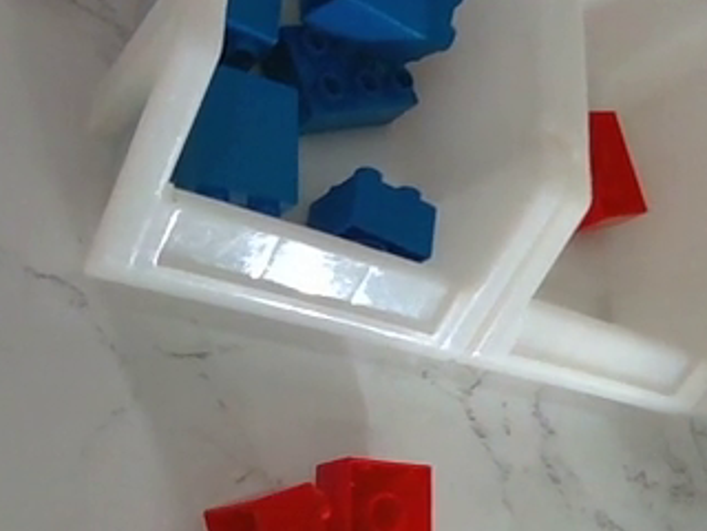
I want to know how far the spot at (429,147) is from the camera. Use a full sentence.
The range from the camera to the spot at (429,147) is 12.1 inches.

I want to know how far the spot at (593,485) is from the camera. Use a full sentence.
The range from the camera to the spot at (593,485) is 13.4 inches.

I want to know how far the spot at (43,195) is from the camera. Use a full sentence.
The range from the camera to the spot at (43,195) is 10.0 inches.

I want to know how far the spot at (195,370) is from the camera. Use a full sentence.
The range from the camera to the spot at (195,370) is 10.3 inches.

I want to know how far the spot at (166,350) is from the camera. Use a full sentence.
The range from the camera to the spot at (166,350) is 10.2 inches.

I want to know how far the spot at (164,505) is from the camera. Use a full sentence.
The range from the camera to the spot at (164,505) is 9.6 inches.

